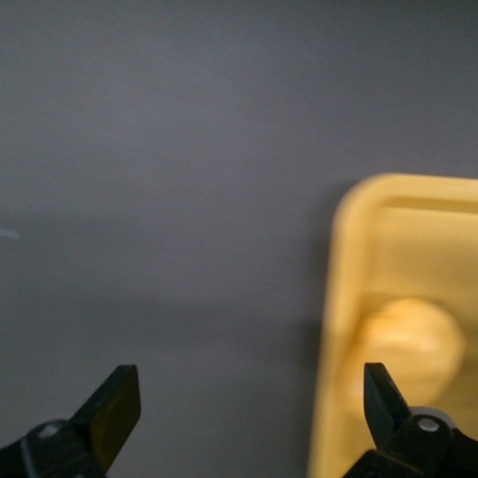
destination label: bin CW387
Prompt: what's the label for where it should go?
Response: it should go to bin CW387.

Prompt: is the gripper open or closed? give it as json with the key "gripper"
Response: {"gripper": "open"}

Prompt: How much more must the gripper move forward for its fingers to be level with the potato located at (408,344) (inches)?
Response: Roughly 3.5 inches ahead of the tips.

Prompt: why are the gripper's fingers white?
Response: they aren't white, the gripper's fingers are black.

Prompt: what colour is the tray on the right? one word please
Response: yellow

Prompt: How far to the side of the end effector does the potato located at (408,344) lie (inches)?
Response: 3.8 inches to the right, approximately.

